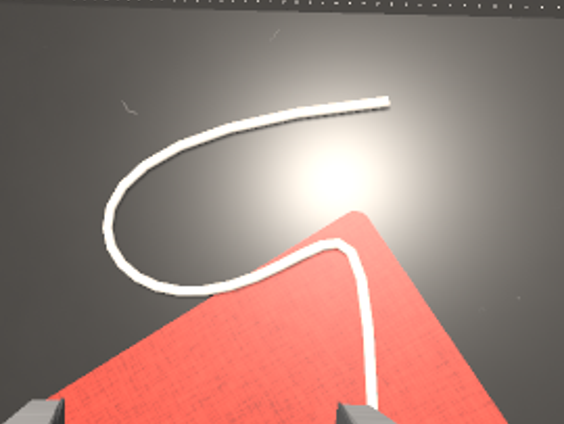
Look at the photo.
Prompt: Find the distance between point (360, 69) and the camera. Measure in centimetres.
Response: About 37.6 centimetres.

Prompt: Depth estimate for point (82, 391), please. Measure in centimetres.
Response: 36.8 centimetres from the camera.

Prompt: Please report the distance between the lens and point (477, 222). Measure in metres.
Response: Approximately 0.358 metres.

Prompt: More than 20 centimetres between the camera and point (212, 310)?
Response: yes

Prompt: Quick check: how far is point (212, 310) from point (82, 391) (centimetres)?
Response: My estimate is 9.5 centimetres.

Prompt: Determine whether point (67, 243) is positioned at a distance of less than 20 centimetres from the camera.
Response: no

